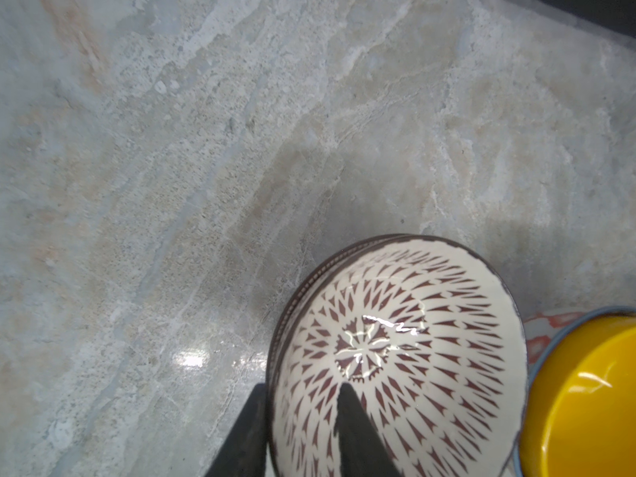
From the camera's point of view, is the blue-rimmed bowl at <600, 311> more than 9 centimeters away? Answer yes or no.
Yes.
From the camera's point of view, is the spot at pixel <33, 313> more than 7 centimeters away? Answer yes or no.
Yes.
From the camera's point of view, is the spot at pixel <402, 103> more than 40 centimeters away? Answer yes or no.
No.
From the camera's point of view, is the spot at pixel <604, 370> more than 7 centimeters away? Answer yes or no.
Yes.
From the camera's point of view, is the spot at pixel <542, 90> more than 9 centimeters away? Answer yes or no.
Yes.
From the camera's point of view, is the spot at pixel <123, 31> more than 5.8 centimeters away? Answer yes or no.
Yes.
